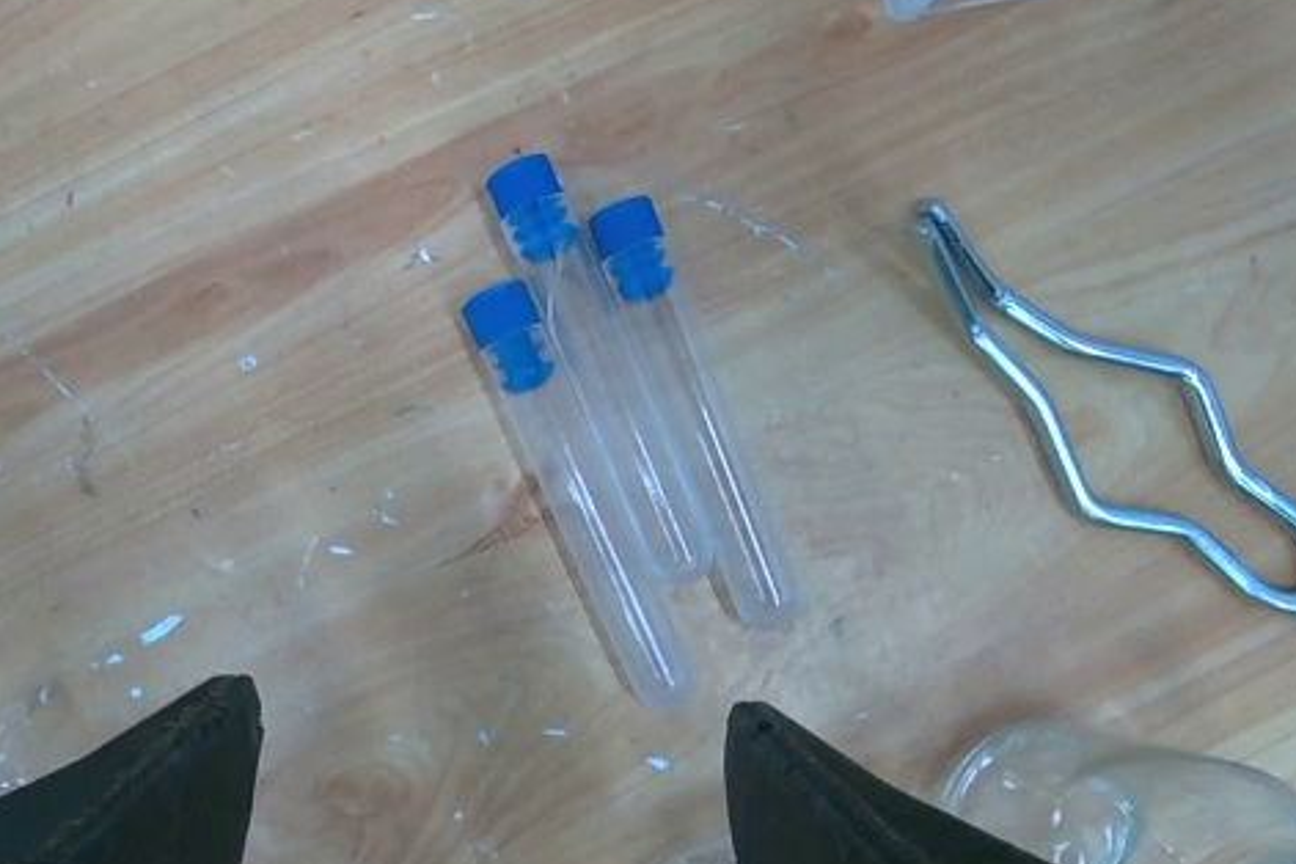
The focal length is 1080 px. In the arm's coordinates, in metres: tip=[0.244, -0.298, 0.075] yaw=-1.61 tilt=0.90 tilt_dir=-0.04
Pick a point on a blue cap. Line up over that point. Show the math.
Blue cap: at (504, 320)
Where the gripper would land: (487, 687)
Offset right in the picture: about 0.001 m
Offset up in the picture: about 0.069 m
Picture right, in the arm's axes = (cos(yaw), sin(yaw)) = (cos(-1.61), sin(-1.61)) = (-0.039, -0.999)
Picture up, in the arm's axes = (-sin(yaw), cos(yaw)) = (0.999, -0.039)
Move = offset right * picture right + offset up * picture up = 0.001 * (-0.039, -0.999) + 0.069 * (0.999, -0.039) = (0.069, -0.004) m
New position = tip + move = (0.244, -0.298) + (0.069, -0.004) = (0.313, -0.302) m
Distance to move = sqrt(0.069^2 + (-0.004)^2) = 0.069 m
Lined up before the move (within 0.02 m)? 0.069 >= 0.02, so no
